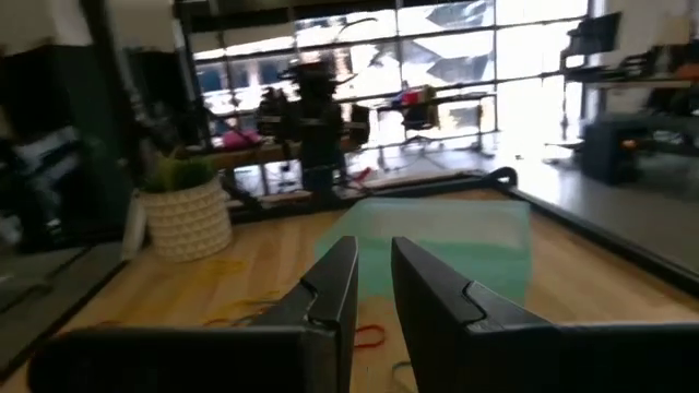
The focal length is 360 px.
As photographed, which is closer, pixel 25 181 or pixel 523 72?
pixel 25 181

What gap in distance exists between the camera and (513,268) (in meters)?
0.459

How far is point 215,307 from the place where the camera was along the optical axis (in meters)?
0.455

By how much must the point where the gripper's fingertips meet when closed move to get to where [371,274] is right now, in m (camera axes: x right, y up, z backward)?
(0.023, -0.091, -0.378)

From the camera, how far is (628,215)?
2.464 m

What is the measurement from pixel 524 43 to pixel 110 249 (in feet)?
16.897

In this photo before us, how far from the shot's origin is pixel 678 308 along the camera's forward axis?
13.82 inches

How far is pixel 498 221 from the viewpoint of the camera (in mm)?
518

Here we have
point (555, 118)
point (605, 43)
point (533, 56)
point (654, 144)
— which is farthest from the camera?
point (533, 56)

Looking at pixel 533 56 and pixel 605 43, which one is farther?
pixel 533 56

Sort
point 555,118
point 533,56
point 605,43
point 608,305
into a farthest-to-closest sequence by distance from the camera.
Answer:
point 533,56
point 555,118
point 605,43
point 608,305

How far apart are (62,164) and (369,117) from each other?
66.8cm

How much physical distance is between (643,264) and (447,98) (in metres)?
4.125

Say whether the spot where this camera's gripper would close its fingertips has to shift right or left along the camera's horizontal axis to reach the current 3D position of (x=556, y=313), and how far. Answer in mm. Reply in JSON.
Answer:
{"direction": "right", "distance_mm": 206}

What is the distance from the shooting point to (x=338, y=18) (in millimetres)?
4517

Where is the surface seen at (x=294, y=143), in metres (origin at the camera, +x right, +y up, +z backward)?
(-0.084, 0.081, -0.565)

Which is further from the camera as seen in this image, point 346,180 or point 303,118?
point 346,180

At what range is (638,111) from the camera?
3177 millimetres

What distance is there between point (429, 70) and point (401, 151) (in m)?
1.178

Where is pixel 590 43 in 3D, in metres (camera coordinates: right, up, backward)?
(2.360, 1.474, -3.414)

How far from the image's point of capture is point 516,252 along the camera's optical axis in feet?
1.628

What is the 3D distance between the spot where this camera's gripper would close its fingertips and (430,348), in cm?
3.8

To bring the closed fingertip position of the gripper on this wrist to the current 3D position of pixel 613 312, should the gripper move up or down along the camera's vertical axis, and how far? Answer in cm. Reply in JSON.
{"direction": "down", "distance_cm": 10.1}

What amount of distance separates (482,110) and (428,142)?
0.817 meters

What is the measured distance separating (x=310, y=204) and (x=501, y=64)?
4.694 metres

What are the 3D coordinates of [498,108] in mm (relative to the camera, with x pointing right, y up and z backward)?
(2005, 1144, -4696)

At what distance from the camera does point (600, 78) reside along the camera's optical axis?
3.319m
